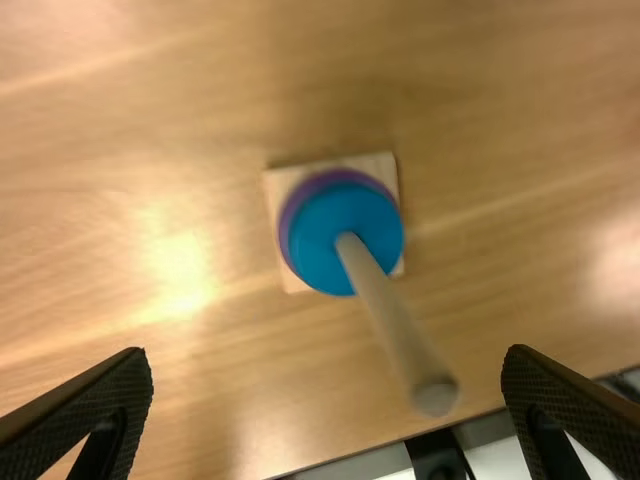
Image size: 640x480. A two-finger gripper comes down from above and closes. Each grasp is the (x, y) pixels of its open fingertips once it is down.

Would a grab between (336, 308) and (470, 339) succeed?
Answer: Yes

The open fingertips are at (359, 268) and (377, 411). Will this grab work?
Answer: Yes

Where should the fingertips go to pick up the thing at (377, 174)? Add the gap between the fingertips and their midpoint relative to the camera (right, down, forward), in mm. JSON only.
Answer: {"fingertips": [[344, 352], [443, 295]], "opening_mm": 37, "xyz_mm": [23, 28, 127]}

